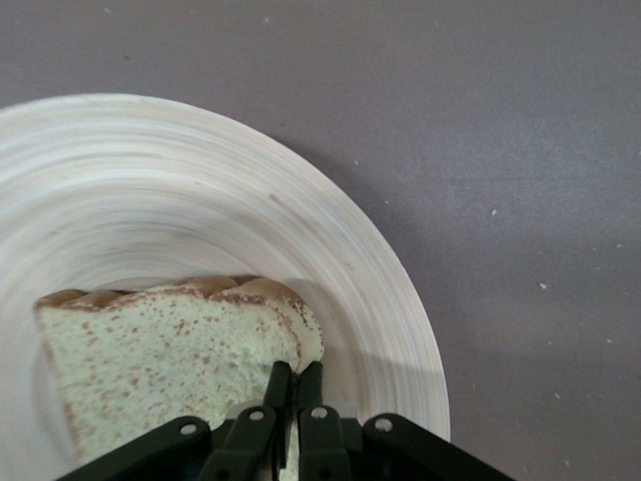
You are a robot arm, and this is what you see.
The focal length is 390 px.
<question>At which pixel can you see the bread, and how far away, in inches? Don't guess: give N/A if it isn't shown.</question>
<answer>column 161, row 360, 6.5 inches</answer>
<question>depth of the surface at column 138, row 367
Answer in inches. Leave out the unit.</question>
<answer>6.6</answer>
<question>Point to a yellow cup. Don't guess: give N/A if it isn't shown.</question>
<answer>N/A</answer>
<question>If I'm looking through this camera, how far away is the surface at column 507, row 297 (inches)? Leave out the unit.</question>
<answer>7.6</answer>
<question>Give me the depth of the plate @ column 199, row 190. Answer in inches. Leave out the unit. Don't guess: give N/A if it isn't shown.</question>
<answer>6.6</answer>
